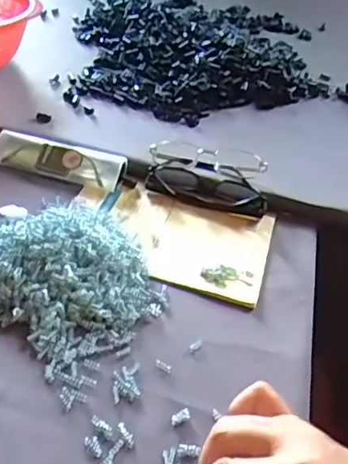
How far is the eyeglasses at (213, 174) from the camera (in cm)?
62.0
